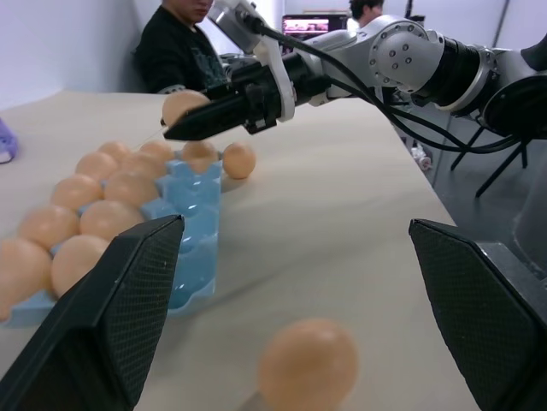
1. the camera and point (320, 82) less than 500 mm apart? Answer yes or no.
Yes.
2. camera to point (318, 75) distance pls
Approx. 292 mm.
3. Can you tell if point (478, 300) is closer to the camera than point (228, 317)? Answer yes or no.
Yes.
4. Looking at this photo, what's the depth of point (233, 36)?
Approx. 256 mm.
5. Point (261, 92) — depth?
Approx. 268 mm.
6. Estimate the camera's range to point (330, 79).
Approx. 294 mm.
7. Length of the straight line joining point (320, 82) and point (233, 36)?
Approx. 84 mm.
